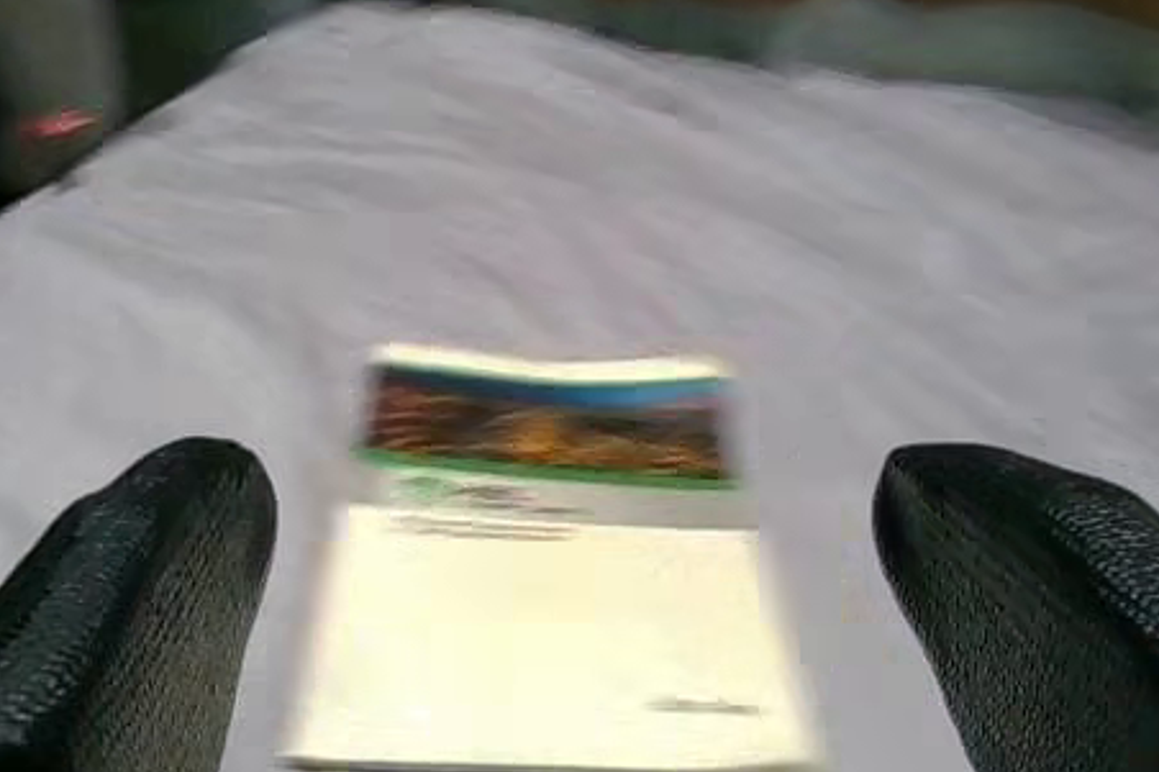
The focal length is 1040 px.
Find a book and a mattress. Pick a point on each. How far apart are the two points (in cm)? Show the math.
Book: pixel (550, 598), depth ≈ 44.3 cm
Mattress: pixel (698, 175), depth ≈ 83.0 cm
Difference across the image ≈ 29.8 cm
Depth difference = 83.0 - 44.3 = 38.7 cm
Distance = √(difference across the image² + depth difference²) = √(29.8² + 38.7²) = 48.8 cm
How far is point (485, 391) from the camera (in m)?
0.568
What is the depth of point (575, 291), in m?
0.668
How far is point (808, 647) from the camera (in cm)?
42.8
